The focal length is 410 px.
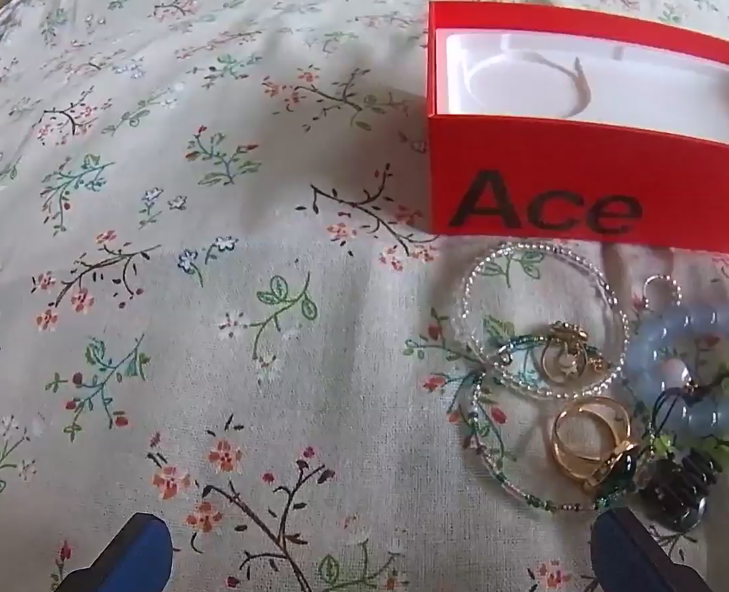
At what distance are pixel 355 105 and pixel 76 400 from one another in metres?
0.180

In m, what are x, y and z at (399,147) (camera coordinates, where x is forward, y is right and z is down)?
(0.212, 0.015, -0.067)

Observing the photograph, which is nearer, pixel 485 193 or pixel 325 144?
pixel 485 193

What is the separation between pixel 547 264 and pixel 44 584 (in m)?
0.211

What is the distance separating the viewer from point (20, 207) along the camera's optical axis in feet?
0.722

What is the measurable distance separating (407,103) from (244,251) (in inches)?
4.41

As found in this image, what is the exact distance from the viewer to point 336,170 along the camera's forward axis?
20.4 centimetres

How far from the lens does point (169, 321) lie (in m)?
0.168

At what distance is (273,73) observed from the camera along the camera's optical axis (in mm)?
256

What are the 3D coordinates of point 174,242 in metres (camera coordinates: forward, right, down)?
(0.188, -0.076, -0.023)

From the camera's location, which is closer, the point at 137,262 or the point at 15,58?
the point at 137,262

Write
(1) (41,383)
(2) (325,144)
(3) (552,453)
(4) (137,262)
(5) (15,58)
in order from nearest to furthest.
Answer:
(3) (552,453) < (1) (41,383) < (4) (137,262) < (2) (325,144) < (5) (15,58)

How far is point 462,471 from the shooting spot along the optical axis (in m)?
0.135

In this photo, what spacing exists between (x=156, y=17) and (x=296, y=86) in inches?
10.52

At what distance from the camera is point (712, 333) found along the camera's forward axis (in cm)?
14.9

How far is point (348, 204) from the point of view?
193mm

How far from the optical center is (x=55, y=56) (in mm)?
387

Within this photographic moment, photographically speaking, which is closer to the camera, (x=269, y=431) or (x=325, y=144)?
(x=269, y=431)

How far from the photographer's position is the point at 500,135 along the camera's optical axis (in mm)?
145

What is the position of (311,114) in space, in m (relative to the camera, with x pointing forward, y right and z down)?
(0.230, -0.026, -0.090)

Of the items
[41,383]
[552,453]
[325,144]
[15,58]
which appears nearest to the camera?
[552,453]

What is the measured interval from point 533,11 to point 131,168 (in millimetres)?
202

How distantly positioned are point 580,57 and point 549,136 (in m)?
0.088
